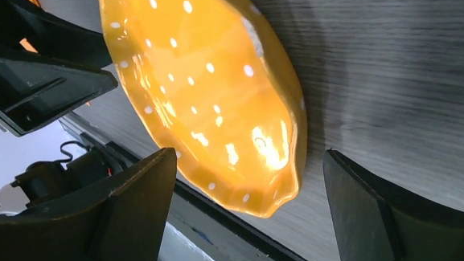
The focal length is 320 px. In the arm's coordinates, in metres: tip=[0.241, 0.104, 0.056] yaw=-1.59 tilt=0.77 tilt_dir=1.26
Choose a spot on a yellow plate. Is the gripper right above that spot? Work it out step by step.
Yellow plate: at (207, 75)
Spot straight below the gripper: (289, 122)
Offset right in the image ~ -0.069 m
Offset up in the image ~ -0.001 m
Image right, in the arm's axes = (cos(yaw), sin(yaw)) = (cos(-1.59), sin(-1.59)) = (-0.019, -1.000)
Image up, in the arm's axes = (-sin(yaw), cos(yaw)) = (1.000, -0.019)
Move = offset right * image right + offset up * image up = -0.069 * (-0.019, -1.000) + (-0.001) * (1.000, -0.019) = (0.000, 0.069) m
Target = tip + move = (0.241, 0.104) + (0.000, 0.069) = (0.241, 0.173) m
Distance to move = sqrt(0.000**2 + 0.069**2) = 0.069 m
Lined up (within 0.02 m)? 0.069 >= 0.02, so no
